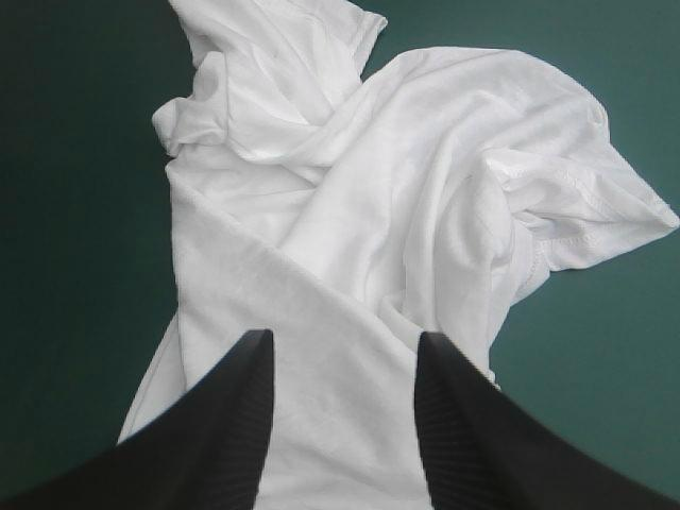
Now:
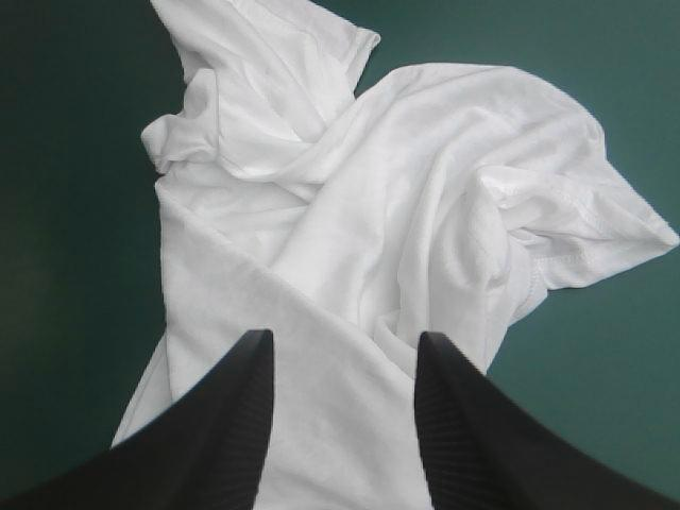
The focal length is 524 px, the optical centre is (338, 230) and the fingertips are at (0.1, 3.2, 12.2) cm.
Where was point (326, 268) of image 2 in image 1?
[334, 248]
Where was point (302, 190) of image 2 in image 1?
[310, 173]
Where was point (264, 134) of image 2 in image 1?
[272, 117]
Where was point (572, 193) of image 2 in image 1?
[575, 176]
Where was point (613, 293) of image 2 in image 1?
[614, 275]
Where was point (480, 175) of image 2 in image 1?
[485, 158]
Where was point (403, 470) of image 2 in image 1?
[408, 442]
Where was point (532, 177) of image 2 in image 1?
[536, 160]
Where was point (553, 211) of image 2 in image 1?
[556, 194]
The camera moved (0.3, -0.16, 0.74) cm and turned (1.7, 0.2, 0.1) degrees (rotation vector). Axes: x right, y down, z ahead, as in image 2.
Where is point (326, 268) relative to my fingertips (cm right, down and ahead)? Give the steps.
In image 1: (334, 248)
Lens distortion: small
With the camera's turn undone = (334, 248) rotated by (-1.7, -0.2, -0.1) degrees = (332, 264)
Disparity in x = 332 - 326 = 6 px, too small to triangulate
Estimated depth ≈ 31.1 cm
Right of the camera = (x - centre x) * depth / focal length = (326 - 338) * 31.1 / 524 = -0.7 cm
Down from the camera = (y - centre y) * depth / focal length = (268 - 230) * 31.1 / 524 = 2.3 cm
From the fingertips = (right, down, depth) - fingertips = (-0.7, 2.3, 31.1) - (0.1, 3.2, 12.2) = (-0.8, -0.9, 18.9) cm
Between the fingers? no
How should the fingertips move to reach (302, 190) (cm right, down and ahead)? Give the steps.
In image 1: (310, 173)
Lens distortion: small
With the camera's turn undone = (310, 173) rotated by (-1.7, -0.2, -0.1) degrees = (308, 189)
Disparity in x = 308 - 302 = 6 px, too small to triangulate
Estimated depth ≈ 31.7 cm
Right of the camera = (x - centre x) * depth / focal length = (302 - 338) * 31.7 / 524 = -2.2 cm
Down from the camera = (y - centre y) * depth / focal length = (190 - 230) * 31.7 / 524 = -2.4 cm
From the fingertips = (right, down, depth) - fingertips = (-2.2, -2.4, 31.7) - (0.1, 3.2, 12.2) = (-2.3, -5.6, 19.5) cm
Between the fingers? no
